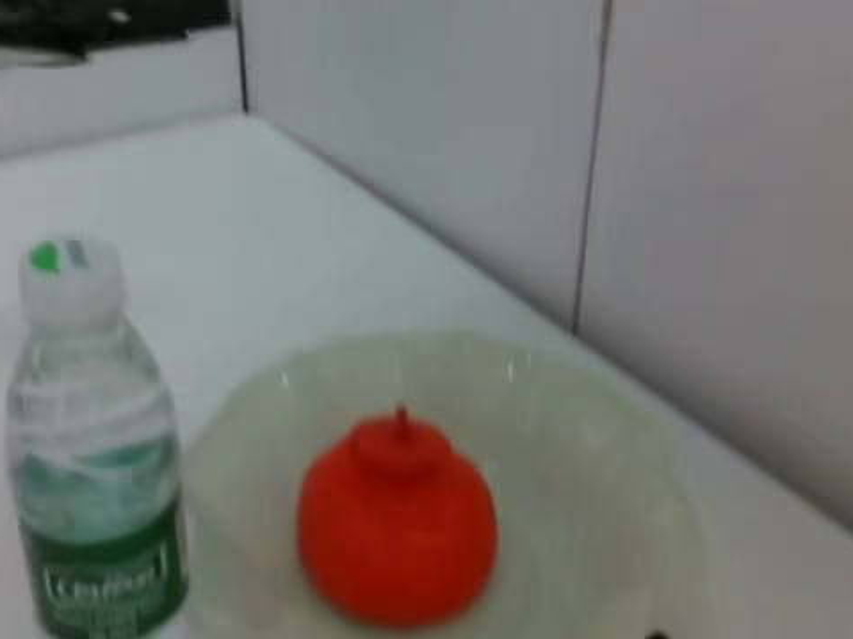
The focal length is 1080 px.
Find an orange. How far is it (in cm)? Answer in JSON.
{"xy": [398, 522], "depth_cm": 44.3}
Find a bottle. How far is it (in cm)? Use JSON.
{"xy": [98, 481], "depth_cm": 37.6}
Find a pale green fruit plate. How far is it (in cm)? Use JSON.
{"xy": [615, 485], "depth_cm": 49.0}
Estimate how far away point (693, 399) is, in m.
0.605
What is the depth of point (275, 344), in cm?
63.6
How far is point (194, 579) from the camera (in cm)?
42.1
